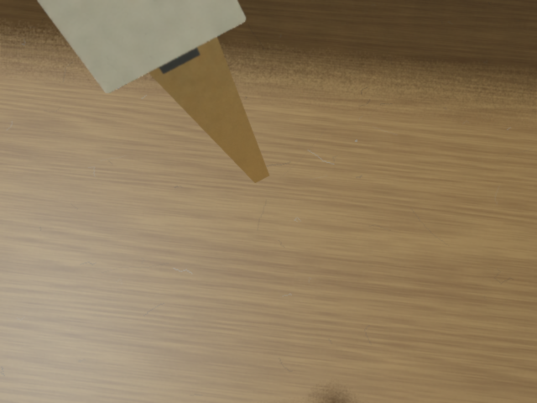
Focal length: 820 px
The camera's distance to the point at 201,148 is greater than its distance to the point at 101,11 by 33.0cm.
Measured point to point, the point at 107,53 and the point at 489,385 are 30.1cm apart.
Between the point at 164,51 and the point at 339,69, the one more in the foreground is the point at 164,51.
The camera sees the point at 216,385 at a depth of 43.2cm.
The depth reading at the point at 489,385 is 43.4cm.
